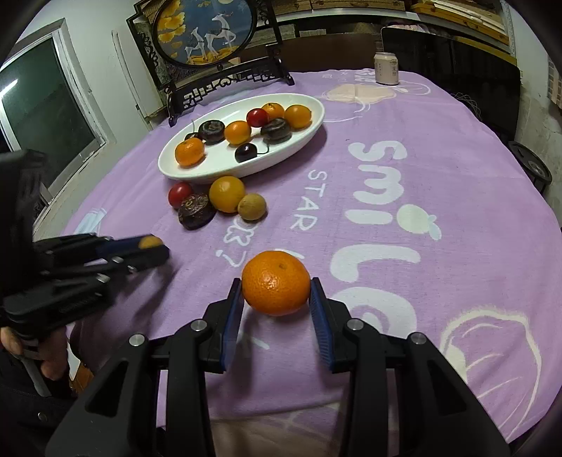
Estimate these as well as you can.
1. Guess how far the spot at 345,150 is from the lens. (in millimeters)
Roughly 238 mm.
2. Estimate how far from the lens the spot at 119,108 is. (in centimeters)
Roughly 97.6 cm.
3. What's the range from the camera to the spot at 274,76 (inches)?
Roughly 22.0 in.
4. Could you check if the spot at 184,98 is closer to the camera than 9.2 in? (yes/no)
No.
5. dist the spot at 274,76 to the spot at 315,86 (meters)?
Roughly 0.190 m.
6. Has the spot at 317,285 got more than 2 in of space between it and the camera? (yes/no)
Yes.
